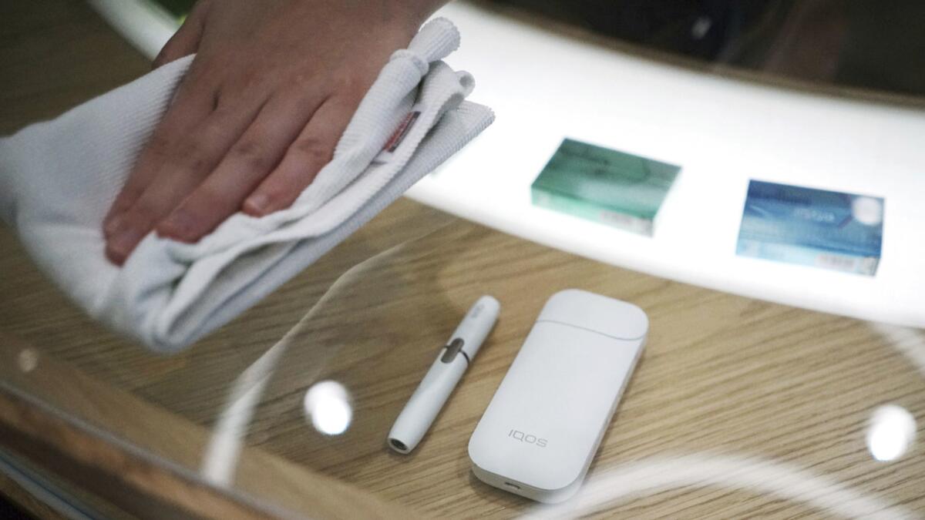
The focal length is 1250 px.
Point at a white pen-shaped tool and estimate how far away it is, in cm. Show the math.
Pixel: (444, 376)
Edges: (396, 450), (492, 298)
Span in the image = sqrt((492 - 396)^2 + (450 - 298)^2) = 180 px
True span: about 8.7 cm
Distance = focal length * true span / span in the image = 1250 * 8.7 / 180 = 60.4 cm
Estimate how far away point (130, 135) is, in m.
0.596
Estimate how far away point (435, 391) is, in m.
0.600
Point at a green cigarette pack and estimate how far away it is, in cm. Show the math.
Pixel: (605, 185)
Edges: (538, 176), (666, 194)
Span in the image = sqrt((666 - 538)^2 + (194 - 176)^2) = 129 px
True span: about 6.9 cm
Distance = focal length * true span / span in the image = 1250 * 6.9 / 129 = 66.9 cm
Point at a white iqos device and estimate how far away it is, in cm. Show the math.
Pixel: (558, 397)
Edges: (506, 489), (613, 299)
Span in the image = sqrt((613 - 506)^2 + (489 - 299)^2) = 218 px
True span: about 10.3 cm
Distance = focal length * true span / span in the image = 1250 * 10.3 / 218 = 59.1 cm
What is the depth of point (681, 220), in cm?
66.5
